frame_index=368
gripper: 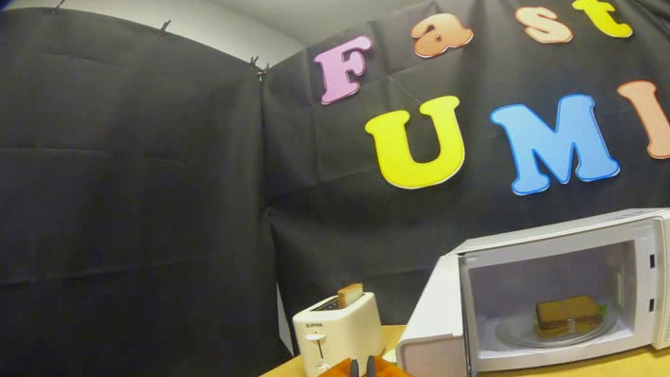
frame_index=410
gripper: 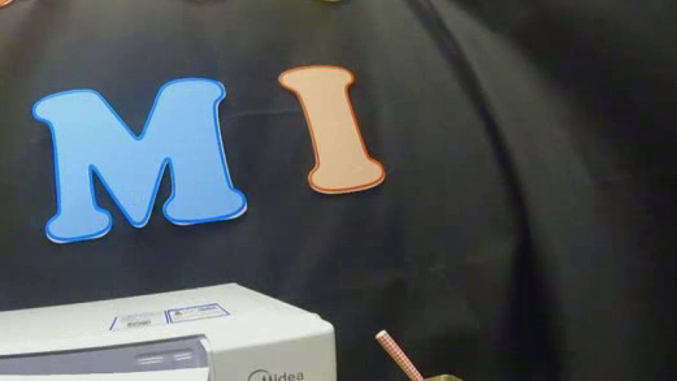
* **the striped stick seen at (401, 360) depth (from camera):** 46 cm
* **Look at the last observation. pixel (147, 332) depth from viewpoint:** 23 cm
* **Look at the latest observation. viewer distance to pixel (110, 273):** 56 cm
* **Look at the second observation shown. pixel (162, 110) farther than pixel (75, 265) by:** 12 cm
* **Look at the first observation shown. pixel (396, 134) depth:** 97 cm
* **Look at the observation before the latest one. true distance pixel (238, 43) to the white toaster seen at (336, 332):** 202 cm
